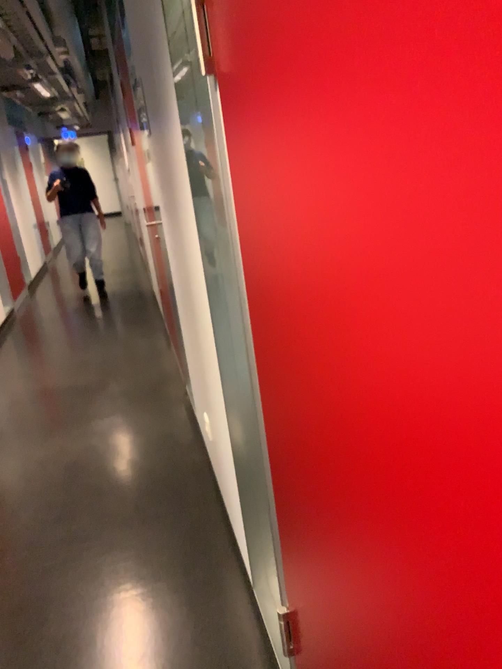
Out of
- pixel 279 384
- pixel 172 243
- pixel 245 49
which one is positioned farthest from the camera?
pixel 172 243

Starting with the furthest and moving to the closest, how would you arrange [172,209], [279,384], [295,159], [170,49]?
[172,209] > [170,49] > [279,384] > [295,159]

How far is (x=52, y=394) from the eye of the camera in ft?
12.3

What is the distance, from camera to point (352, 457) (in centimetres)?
57

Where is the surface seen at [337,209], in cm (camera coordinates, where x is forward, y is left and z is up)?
(48, -8, 10)

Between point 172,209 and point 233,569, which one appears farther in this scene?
point 233,569

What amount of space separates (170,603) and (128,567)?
0.88ft

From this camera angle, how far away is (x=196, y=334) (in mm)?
2135

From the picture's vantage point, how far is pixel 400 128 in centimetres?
35

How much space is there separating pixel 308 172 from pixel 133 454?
8.26ft

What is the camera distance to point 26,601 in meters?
1.96

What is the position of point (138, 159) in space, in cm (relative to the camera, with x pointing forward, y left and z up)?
(393, 78, 117)

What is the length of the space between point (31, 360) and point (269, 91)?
4242 millimetres

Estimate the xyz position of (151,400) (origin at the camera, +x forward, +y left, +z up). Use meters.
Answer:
(3.48, 0.61, -0.45)

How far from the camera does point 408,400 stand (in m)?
0.42

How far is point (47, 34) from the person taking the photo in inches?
137

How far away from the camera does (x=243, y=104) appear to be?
2.39 ft

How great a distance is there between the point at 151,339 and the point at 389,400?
4389 millimetres

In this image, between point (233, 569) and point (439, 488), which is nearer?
point (439, 488)

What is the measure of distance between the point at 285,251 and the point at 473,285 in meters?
0.38

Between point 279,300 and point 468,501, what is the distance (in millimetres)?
414

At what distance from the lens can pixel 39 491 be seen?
104 inches

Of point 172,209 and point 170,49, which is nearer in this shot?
point 170,49
